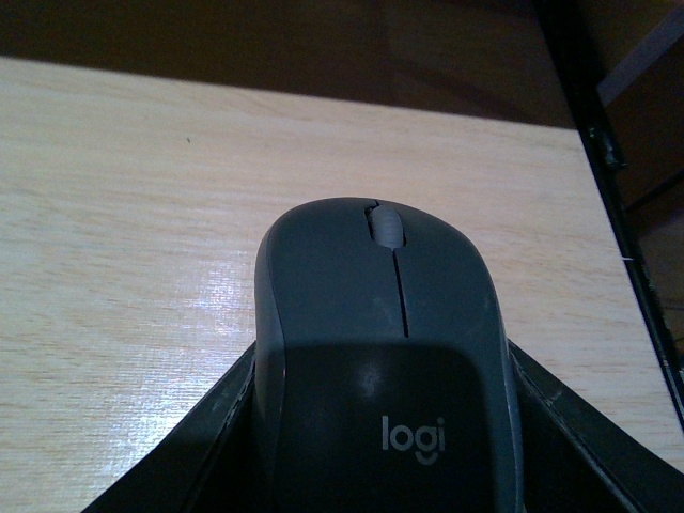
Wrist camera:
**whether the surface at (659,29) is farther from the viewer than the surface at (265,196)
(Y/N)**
Y.

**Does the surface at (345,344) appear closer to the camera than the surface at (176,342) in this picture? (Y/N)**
Y.

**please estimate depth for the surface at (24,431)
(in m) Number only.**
0.097

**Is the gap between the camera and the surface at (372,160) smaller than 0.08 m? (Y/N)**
N.

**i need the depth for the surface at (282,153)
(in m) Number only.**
0.147

